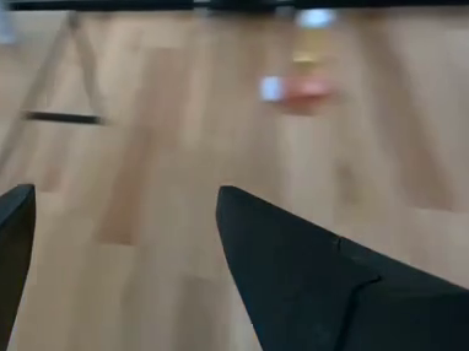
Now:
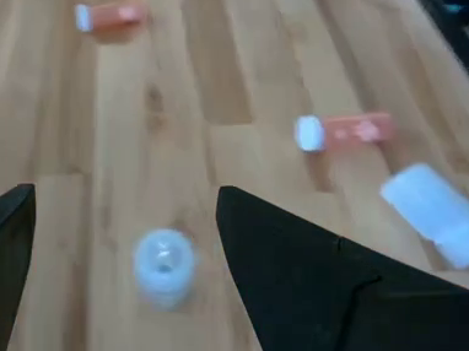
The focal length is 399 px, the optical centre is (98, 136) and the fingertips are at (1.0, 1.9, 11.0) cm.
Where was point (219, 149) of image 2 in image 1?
[421, 232]
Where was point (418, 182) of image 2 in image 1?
out of view
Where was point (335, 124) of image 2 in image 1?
out of view
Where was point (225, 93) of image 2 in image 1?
[421, 175]
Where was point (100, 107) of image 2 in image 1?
[289, 175]
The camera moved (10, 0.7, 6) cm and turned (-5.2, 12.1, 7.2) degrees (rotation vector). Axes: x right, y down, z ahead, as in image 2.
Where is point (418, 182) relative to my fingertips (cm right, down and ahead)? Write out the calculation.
Match in image 1: out of view, so can't triangulate
Estimated depth ~ 25.4 cm
Right of the camera ~ 20.6 cm
Down from the camera ~ 3.0 cm
Offset = (right, down, depth) - fingertips = (20.6, 3.0, 25.4) - (1.0, 1.9, 11.0) = (19.6, 1.1, 14.4) cm
If I closed now, would that point be between the fingertips? no
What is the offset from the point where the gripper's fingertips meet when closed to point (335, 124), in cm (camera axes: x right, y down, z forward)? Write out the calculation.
Match in image 1: out of view, so can't triangulate
Estimated depth ~ 30.5 cm
Right of the camera ~ 18.3 cm
Down from the camera ~ -0.9 cm
Offset = (right, down, depth) - fingertips = (18.3, -0.9, 30.5) - (1.0, 1.9, 11.0) = (17.3, -2.8, 19.5) cm
If I closed now, would that point be between the fingertips? no
